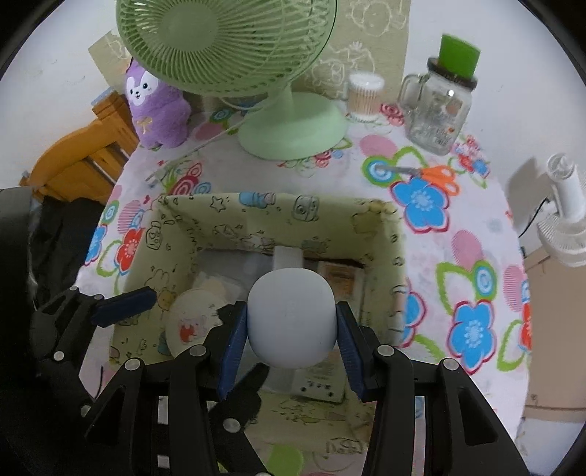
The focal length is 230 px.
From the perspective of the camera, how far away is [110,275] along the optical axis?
10.29 inches

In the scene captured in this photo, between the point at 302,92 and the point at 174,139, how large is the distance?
0.252 meters

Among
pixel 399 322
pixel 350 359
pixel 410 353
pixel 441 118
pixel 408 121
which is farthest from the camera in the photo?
pixel 408 121

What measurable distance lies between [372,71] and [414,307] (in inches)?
14.96

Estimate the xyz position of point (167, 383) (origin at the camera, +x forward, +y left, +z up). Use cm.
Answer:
(6.2, 4.4, -4.8)

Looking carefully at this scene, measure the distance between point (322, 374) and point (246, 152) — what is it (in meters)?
0.302

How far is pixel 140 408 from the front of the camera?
0.046 metres

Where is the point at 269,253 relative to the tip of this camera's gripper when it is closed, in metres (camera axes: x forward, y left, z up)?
(0.087, 0.022, 0.033)

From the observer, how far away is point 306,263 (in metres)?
0.212

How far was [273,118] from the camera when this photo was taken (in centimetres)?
29.4

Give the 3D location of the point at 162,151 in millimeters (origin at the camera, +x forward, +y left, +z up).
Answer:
(354, 249, 191)

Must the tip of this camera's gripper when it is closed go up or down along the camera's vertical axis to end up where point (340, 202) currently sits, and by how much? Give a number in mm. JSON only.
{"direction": "up", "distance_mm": 68}

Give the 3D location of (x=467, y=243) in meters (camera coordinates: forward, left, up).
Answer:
(0.214, -0.217, 0.009)

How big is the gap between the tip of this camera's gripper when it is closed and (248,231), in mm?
82

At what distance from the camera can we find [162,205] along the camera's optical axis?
16.8 centimetres

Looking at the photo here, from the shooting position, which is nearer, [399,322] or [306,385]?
[399,322]

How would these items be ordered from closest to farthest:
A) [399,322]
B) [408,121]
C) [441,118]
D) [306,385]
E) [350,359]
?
1. [350,359]
2. [399,322]
3. [306,385]
4. [441,118]
5. [408,121]

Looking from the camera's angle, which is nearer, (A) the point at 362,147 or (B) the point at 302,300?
(B) the point at 302,300

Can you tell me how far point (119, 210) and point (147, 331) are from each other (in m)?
0.276

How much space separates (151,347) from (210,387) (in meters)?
0.140

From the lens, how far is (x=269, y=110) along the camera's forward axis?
0.284 metres

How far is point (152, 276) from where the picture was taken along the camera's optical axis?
6.38 inches

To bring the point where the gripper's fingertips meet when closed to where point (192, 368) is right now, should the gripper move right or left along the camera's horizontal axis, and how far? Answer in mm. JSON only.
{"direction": "left", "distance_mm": 36}

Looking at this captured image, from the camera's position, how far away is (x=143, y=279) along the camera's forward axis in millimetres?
153

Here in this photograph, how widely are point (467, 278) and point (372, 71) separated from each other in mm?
360

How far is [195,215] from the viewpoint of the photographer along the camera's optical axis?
174mm
